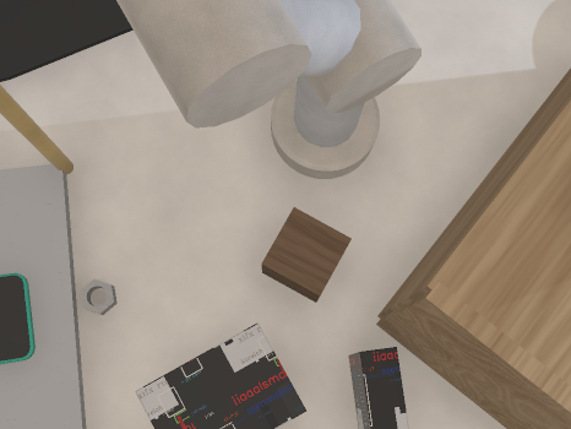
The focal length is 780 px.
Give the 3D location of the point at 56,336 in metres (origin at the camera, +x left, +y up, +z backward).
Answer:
(0.186, -0.100, -0.648)

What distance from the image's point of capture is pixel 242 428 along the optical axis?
1.589 ft

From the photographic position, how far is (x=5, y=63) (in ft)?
2.292

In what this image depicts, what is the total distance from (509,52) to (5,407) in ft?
1.753

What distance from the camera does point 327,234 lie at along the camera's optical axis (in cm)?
62.8

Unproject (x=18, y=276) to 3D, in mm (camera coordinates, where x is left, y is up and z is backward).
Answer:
(217, -51, -649)

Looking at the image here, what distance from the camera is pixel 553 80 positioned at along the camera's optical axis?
0.716 meters

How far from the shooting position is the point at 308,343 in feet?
2.174

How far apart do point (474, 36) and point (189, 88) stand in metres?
0.429

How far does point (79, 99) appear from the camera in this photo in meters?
0.704

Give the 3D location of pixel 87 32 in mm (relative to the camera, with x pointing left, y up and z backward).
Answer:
(174, 160, -706)

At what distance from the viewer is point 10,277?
64.9 cm

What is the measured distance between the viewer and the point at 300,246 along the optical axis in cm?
62.6

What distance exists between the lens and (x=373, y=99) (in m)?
0.673
